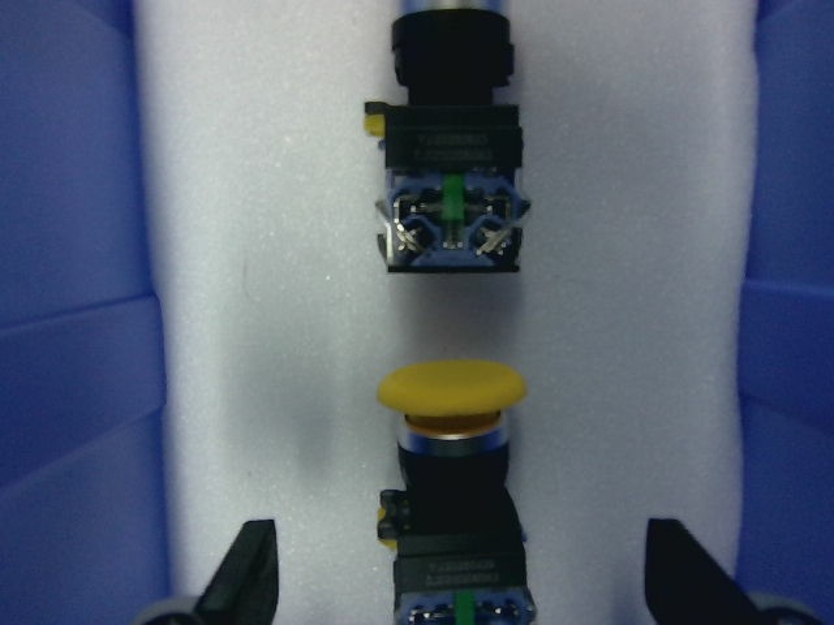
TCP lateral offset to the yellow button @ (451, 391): Left by 4 mm
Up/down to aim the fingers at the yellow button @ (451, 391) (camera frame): Up
